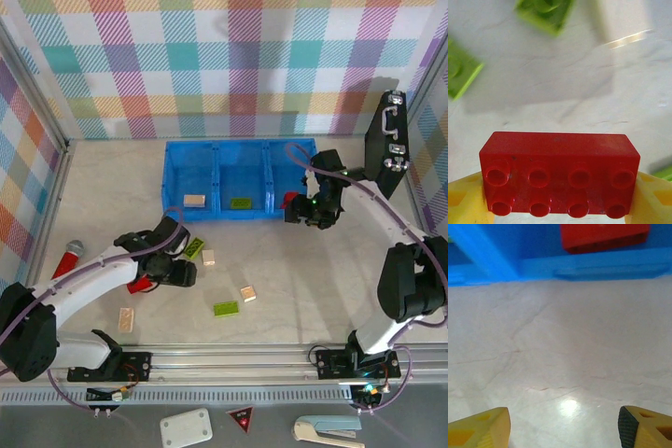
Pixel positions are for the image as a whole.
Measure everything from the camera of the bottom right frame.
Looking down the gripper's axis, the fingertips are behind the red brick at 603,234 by 0.094 m.
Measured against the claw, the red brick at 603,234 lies right.
